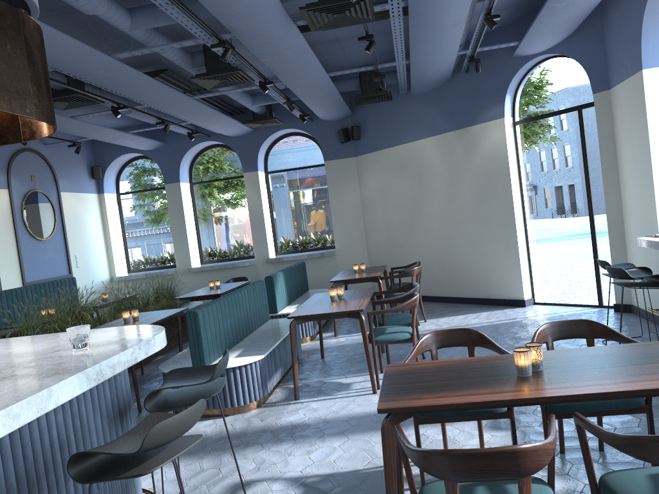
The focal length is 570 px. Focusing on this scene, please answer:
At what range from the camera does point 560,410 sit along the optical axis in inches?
117

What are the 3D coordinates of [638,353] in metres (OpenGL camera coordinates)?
(1.46, -0.50, -2.70)

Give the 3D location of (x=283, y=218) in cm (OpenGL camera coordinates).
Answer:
(-92, 57, -1143)

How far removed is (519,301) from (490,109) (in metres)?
2.77

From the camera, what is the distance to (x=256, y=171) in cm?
1093

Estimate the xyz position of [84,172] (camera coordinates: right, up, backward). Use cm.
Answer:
(-473, 145, -1102)

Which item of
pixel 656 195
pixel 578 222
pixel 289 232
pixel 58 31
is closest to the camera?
pixel 58 31

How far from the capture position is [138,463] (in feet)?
6.73

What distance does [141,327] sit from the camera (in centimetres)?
324

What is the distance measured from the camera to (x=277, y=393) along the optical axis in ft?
17.7

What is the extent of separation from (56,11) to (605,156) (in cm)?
624

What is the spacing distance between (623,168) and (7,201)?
868 centimetres

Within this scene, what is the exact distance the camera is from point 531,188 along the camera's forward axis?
8.00 m

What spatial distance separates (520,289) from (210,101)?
6045 millimetres

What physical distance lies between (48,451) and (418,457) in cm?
150

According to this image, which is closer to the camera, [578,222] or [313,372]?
[313,372]

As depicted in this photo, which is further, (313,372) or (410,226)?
(410,226)

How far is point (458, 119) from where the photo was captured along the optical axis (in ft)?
28.2

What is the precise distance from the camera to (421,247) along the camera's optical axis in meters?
9.56

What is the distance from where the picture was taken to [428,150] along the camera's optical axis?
30.1ft

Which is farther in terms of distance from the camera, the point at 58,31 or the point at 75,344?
the point at 58,31

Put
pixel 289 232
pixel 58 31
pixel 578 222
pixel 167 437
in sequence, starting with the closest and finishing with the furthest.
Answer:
pixel 167 437 → pixel 58 31 → pixel 578 222 → pixel 289 232

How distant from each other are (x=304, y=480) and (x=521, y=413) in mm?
1678
